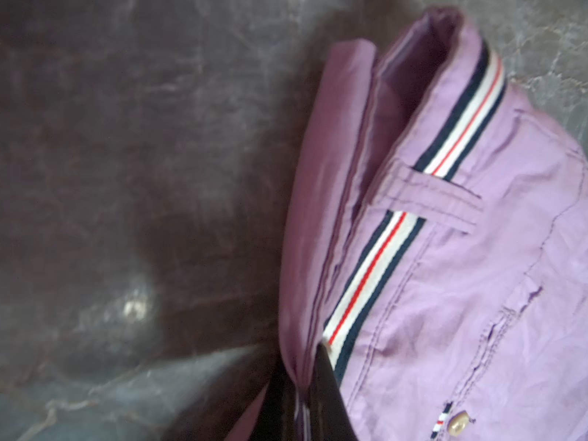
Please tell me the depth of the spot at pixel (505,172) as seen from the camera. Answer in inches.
About 4.1 in.
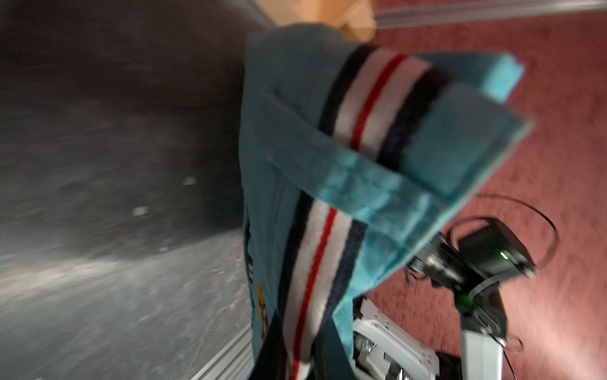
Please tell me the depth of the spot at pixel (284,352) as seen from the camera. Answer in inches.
About 2.6 in.
